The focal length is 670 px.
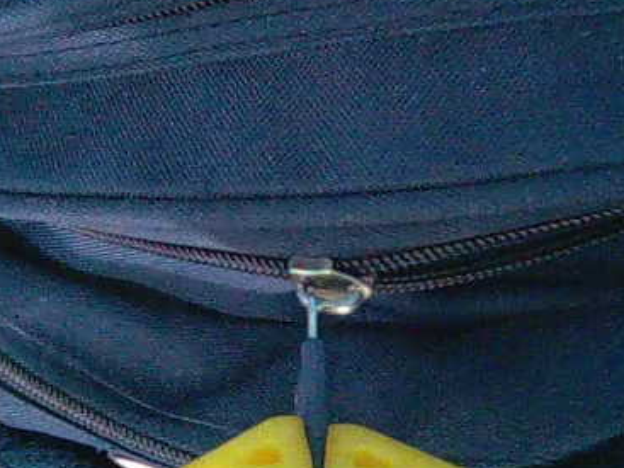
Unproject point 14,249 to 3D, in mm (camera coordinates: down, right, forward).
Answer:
(3, -64, 142)

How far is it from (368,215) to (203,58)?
38mm

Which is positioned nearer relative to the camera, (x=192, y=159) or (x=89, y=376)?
(x=192, y=159)

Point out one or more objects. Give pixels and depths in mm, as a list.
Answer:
- metal slider [327,286]: 117 mm

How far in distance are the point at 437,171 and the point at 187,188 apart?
41 millimetres

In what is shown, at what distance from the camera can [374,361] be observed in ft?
0.428

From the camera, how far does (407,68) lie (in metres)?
0.104

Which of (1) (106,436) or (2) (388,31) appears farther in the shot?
(1) (106,436)

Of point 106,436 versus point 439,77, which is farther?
point 106,436

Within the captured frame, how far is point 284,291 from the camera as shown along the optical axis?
0.128m

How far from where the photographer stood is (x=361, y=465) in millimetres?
79

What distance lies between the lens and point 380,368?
13.0 cm

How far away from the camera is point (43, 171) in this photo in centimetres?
12.1

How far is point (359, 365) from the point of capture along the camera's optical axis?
131 millimetres

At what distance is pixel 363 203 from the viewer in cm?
10.7

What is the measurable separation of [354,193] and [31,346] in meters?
0.078

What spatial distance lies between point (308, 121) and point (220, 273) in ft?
0.122

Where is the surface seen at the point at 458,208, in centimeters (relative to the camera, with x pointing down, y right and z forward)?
(-0.4, 2.3, 10.4)
